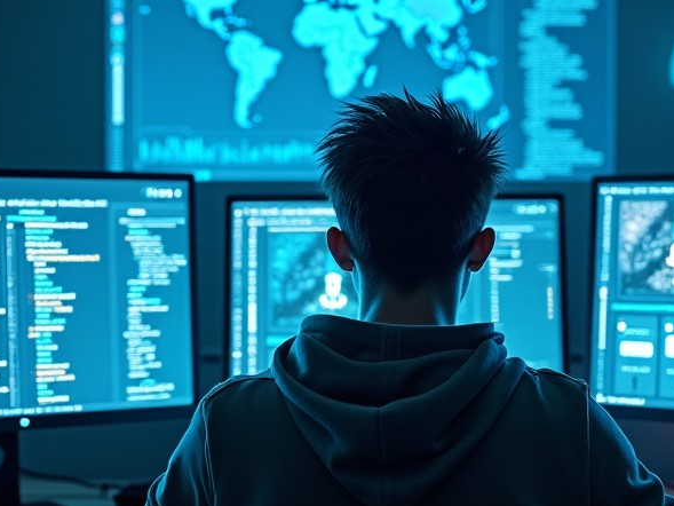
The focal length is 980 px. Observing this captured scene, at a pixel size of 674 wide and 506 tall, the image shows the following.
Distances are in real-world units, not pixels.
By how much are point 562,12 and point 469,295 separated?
66 centimetres

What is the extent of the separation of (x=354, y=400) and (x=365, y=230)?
0.20 meters

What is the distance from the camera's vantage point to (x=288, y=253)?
188 centimetres

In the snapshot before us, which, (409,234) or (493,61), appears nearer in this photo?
(409,234)

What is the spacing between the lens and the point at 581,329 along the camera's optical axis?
208 cm

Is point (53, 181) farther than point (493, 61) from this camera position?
No

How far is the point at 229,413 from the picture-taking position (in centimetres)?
103

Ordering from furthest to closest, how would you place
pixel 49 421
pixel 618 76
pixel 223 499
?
pixel 618 76
pixel 49 421
pixel 223 499

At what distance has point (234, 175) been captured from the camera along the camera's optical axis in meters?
2.10

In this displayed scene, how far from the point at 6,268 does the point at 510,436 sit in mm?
1035

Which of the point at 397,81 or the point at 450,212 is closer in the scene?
the point at 450,212

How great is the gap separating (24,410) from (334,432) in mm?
934

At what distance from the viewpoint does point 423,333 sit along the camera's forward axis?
1000mm

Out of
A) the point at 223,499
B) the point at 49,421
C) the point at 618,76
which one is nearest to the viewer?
the point at 223,499

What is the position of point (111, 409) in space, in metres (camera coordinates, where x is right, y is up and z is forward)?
(-0.40, -0.28, 1.76)

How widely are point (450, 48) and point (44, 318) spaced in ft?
3.27

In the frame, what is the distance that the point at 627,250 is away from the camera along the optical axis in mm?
1766

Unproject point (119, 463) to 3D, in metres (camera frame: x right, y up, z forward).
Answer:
(-0.47, -0.46, 2.14)

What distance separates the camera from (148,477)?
2099 mm

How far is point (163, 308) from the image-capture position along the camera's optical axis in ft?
5.91

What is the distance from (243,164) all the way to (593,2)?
0.81 metres

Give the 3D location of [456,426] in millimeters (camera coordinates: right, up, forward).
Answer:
(119, -174, 973)

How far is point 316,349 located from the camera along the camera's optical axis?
101 centimetres
